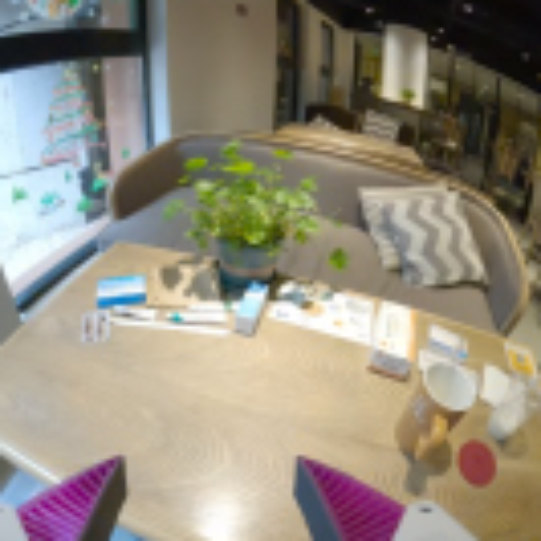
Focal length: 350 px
(1) Find the grey sofa. Give the pixel, then the depth in inches.
Solution: (368,233), 62.9 in
(2) i need the depth for point (132,396)
[inches]
Solution: 19.8 in.
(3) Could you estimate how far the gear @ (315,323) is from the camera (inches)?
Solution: No gear visible.
(4) Locate a striped cushion and estimate the distance from the camera (inches).
Solution: (429,242), 52.4 in
